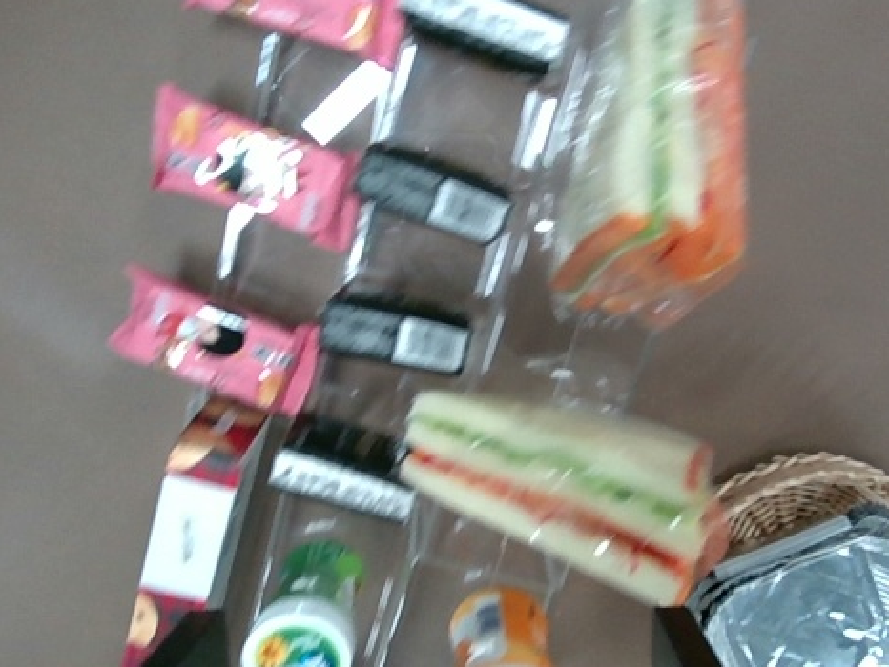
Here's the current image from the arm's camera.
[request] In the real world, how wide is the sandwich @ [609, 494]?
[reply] 6.3 centimetres
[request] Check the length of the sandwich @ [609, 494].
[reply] 15.1 centimetres
